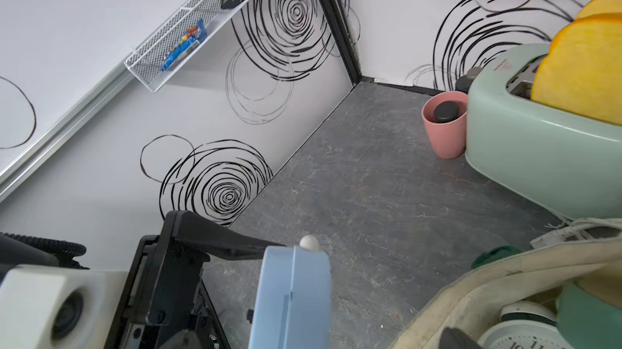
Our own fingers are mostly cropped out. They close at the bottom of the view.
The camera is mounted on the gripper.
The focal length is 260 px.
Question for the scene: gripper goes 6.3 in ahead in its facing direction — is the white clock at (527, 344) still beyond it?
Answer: no
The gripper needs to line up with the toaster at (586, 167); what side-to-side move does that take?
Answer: Should be 12.2 in right.
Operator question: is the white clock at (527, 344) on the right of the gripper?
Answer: yes
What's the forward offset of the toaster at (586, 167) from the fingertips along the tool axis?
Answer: The toaster at (586, 167): 8.7 in.
